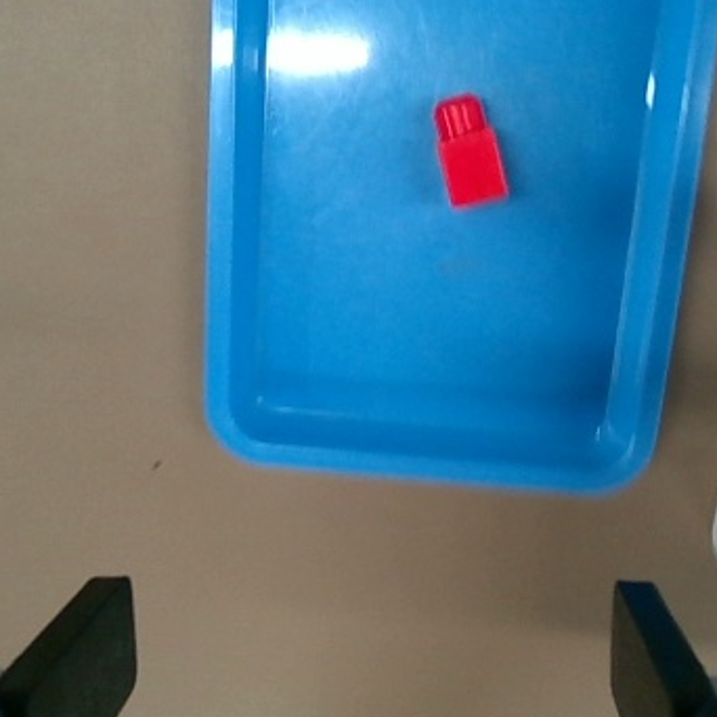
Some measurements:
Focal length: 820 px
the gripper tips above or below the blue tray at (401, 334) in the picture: below
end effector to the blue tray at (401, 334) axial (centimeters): 33
